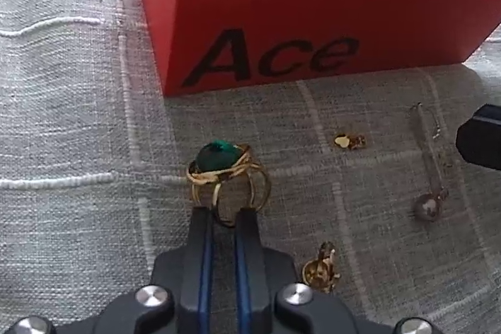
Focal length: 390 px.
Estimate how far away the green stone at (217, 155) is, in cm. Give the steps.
Real size ≈ 1.5 cm
Edges: (196, 158), (242, 152)
Size in pixels = √((242 - 196)² + (158 - 152)²) = 46 px
Depth = focal length × real size / size in pixels = 390 × 1.5 / 46 = 12.7 cm
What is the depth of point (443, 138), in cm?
16.2
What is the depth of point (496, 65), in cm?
20.2
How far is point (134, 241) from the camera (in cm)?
11.6
